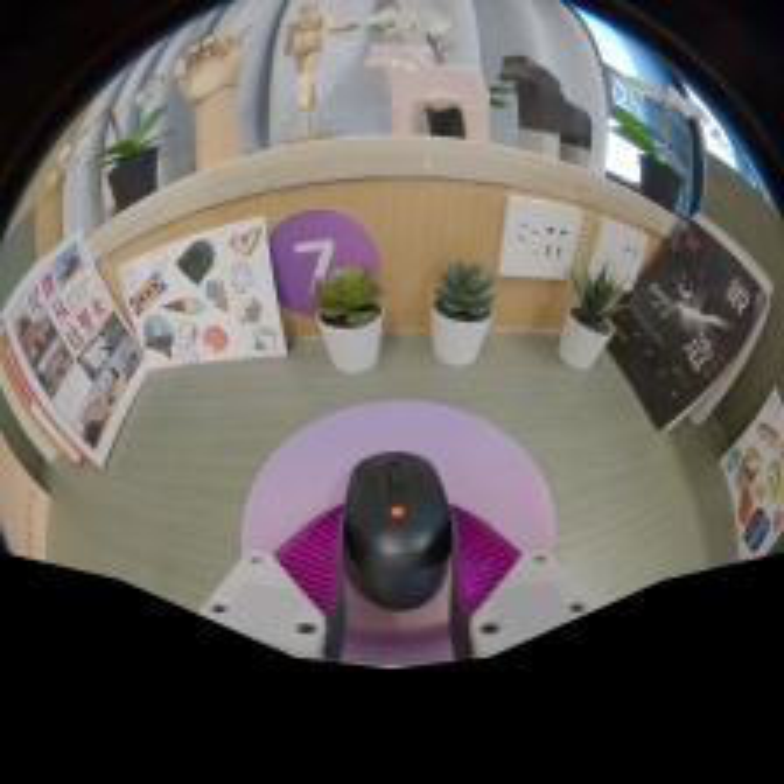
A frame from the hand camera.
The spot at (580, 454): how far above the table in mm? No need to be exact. 0
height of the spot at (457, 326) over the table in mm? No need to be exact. 52
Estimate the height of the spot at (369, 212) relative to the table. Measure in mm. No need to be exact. 139
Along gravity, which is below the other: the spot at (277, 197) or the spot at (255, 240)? spot at (255, 240)
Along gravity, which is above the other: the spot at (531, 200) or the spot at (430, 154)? spot at (430, 154)
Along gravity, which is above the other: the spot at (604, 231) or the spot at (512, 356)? spot at (604, 231)
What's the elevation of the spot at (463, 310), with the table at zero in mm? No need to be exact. 61
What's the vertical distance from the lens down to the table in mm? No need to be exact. 211
